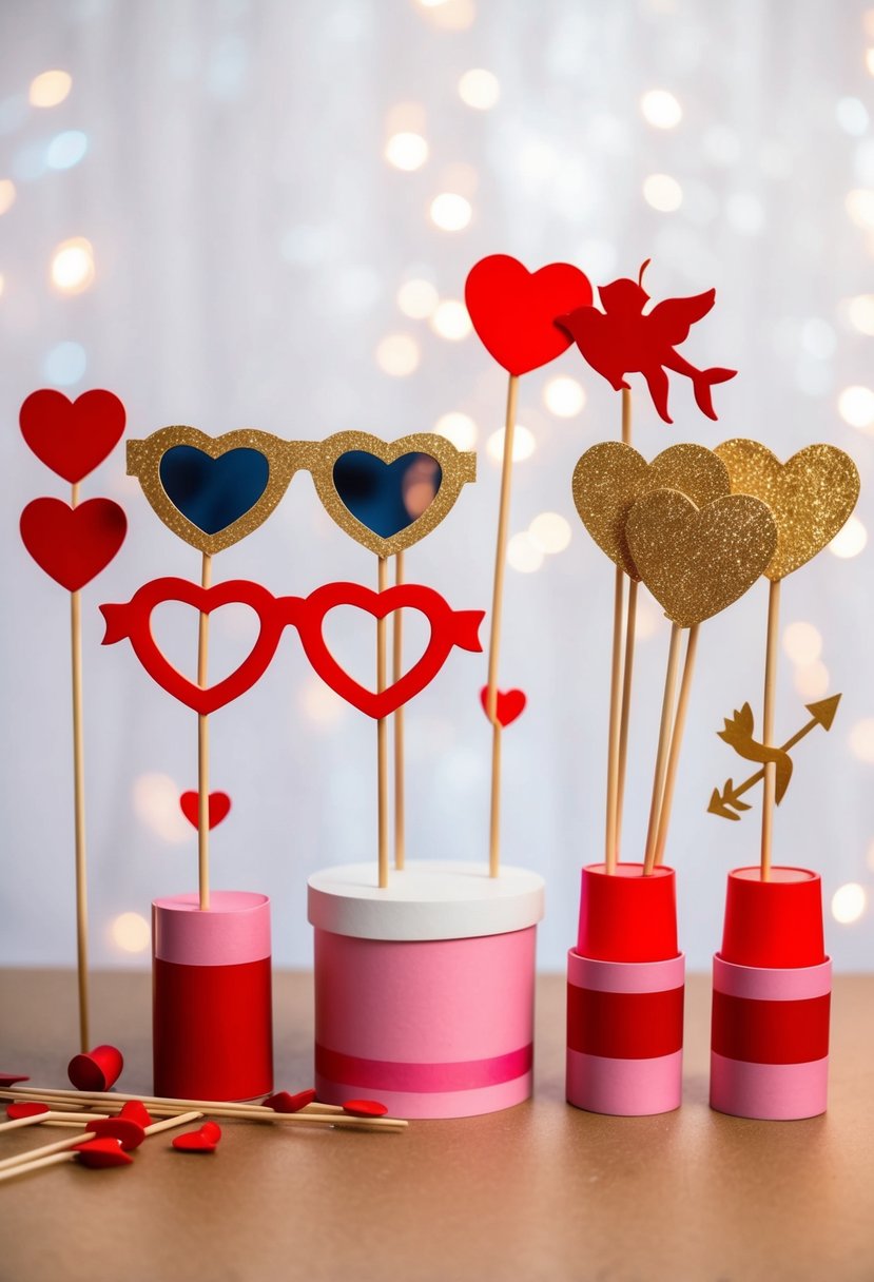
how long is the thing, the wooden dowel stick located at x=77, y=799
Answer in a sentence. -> I'd put the wooden dowel stick located at x=77, y=799 at 257 mm.
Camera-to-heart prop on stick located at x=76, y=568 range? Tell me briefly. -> About 987 mm from the camera.
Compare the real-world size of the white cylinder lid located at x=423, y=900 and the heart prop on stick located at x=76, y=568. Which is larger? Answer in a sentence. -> The heart prop on stick is the bigger object.
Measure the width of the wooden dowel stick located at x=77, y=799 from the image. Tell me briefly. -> Roughly 3 mm.
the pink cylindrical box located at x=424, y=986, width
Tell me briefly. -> Probably around 111 mm.
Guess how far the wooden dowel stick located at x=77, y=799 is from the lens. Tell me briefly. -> About 991 mm.
